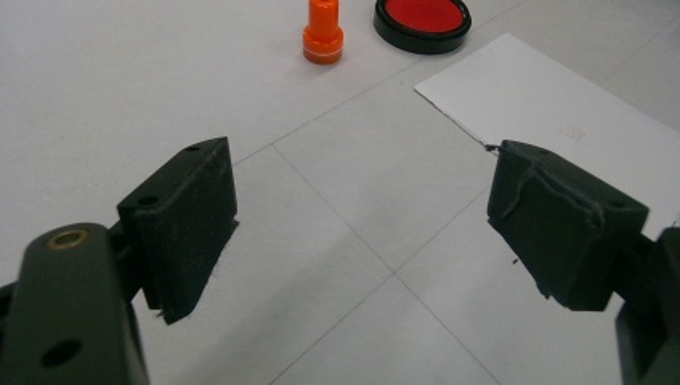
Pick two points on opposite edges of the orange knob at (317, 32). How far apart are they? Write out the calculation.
True size: about 2.4 cm
Edges: (303, 32), (342, 32)
Size in the image = 342 - 303 = 39 px
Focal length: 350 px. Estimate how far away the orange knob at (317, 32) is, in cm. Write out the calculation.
Distance from the camera = focal length * true size / size in the image = 350 * 2.4 / 39 = 21.5 cm
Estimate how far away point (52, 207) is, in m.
0.153
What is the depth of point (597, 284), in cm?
7.5
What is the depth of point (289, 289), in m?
0.142
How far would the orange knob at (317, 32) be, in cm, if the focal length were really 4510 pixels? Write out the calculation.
Distance from the camera = focal length * true size / size in the image = 4510 * 2.4 / 39 = 277.5 cm
